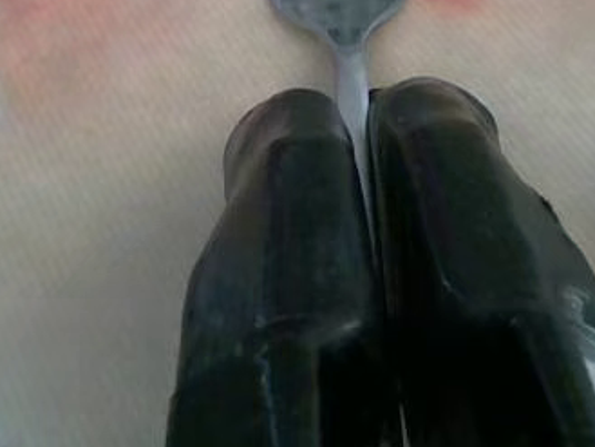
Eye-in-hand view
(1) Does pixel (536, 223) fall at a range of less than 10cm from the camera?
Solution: yes
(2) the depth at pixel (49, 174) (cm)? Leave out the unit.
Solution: 10.7
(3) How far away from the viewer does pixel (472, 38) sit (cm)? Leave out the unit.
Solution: 11.1
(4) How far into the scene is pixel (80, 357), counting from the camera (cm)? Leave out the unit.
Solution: 9.7
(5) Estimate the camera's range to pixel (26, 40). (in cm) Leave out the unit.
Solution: 11.6
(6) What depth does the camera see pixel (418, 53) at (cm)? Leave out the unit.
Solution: 11.3
